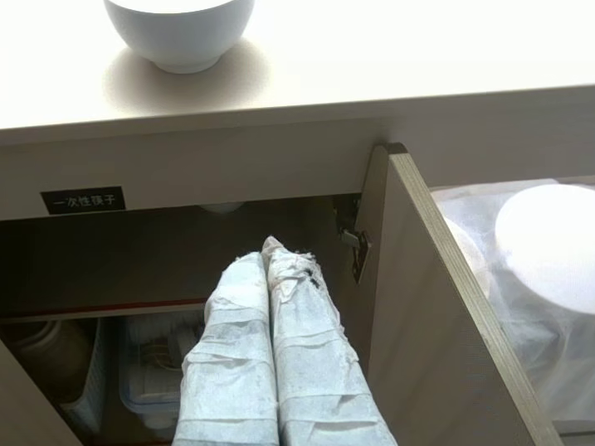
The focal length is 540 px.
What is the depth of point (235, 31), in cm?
36.2
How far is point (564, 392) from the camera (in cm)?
90.4
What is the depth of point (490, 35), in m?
0.412
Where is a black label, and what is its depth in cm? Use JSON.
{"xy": [81, 200], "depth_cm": 45.1}
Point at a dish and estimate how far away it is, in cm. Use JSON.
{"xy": [180, 28], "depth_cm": 33.9}
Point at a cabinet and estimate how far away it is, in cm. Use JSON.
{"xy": [88, 269], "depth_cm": 82.6}
